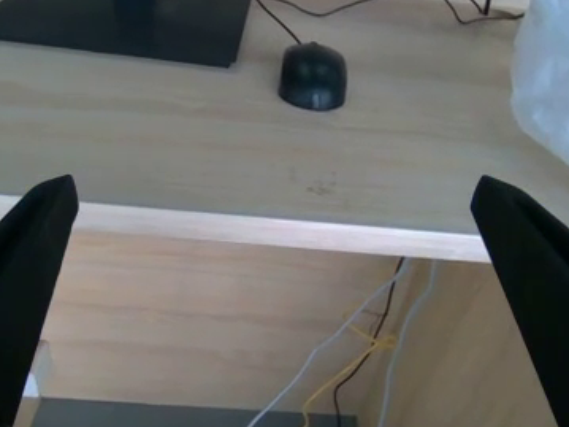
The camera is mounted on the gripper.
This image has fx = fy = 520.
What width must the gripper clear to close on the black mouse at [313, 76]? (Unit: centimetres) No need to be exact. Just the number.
5
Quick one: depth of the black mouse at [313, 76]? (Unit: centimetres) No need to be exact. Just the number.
39
